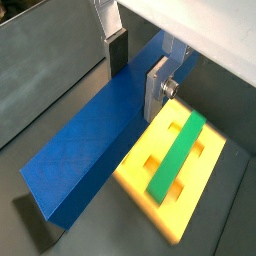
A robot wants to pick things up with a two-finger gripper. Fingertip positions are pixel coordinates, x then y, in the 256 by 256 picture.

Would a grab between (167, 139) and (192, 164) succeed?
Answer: Yes

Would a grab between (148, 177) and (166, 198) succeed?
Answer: No

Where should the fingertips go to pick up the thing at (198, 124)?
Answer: [[166, 146], [188, 165]]

